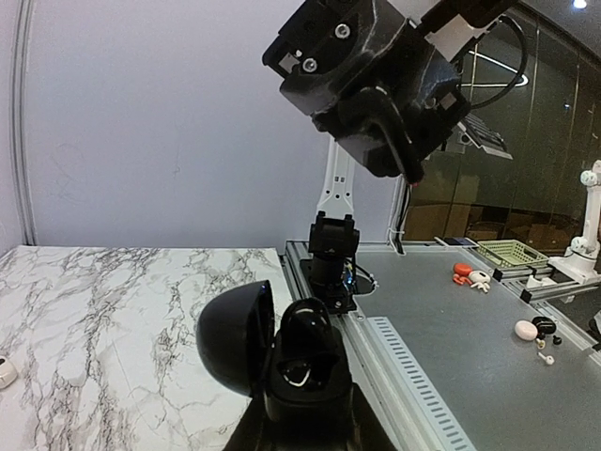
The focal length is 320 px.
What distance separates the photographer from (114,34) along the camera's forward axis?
539 millimetres

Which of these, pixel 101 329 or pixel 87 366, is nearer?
pixel 87 366

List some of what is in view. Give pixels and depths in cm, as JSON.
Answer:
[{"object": "lid", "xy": [235, 338], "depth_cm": 6.3}]

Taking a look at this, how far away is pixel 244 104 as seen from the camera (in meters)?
0.669

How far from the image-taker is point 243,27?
1.970 feet

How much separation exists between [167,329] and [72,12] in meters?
0.758

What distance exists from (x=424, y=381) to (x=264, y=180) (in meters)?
0.553

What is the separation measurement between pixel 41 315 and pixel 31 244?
40.9 cm

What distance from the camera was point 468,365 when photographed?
418 millimetres

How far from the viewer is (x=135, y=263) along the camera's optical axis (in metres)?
0.605

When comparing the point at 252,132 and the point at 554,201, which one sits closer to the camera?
the point at 252,132

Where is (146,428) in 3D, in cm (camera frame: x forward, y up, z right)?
(27.0, -21.5, -17.4)

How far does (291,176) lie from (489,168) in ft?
9.048

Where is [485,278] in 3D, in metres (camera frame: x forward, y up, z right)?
(0.664, -0.111, 0.425)

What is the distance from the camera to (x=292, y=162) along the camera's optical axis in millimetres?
740

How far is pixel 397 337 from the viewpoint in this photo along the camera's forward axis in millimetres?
481

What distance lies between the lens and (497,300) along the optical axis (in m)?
0.607

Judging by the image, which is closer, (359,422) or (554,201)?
(359,422)
